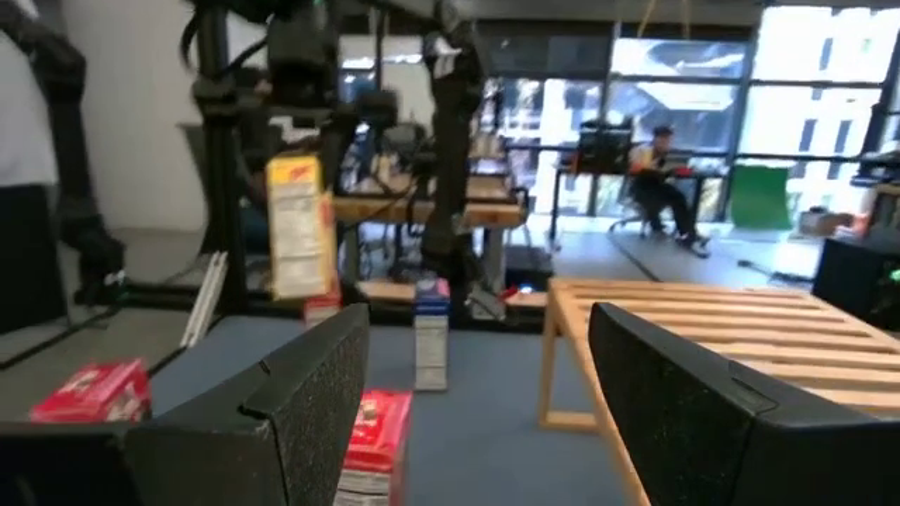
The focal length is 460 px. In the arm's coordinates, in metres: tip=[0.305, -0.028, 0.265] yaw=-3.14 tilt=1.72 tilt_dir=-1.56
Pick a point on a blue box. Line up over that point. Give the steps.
Blue box: pixel (432, 333)
Going straight down, the gripper lands: below the image
Offset right in the image: about -0.018 m
Offset up in the image: about 0.397 m
Image right, in the arm's axes = (cos(yaw), sin(yaw)) = (cos(-3.14), sin(-3.14)) = (-1.000, -0.002)
Image up, in the arm's axes = (-sin(yaw), cos(yaw)) = (0.002, -1.000)
Move = offset right * image right + offset up * image up = -0.018 * (-1.000, -0.002) + 0.397 * (0.002, -1.000) = (0.019, -0.397) m
Target = tip + move = (0.305, -0.028) + (0.019, -0.397) = (0.324, -0.425) m
Length of the move = sqrt(0.019^2 + (-0.397)^2) = 0.397 m
Already lined up (within 0.02 m)? 0.397 >= 0.02, so no
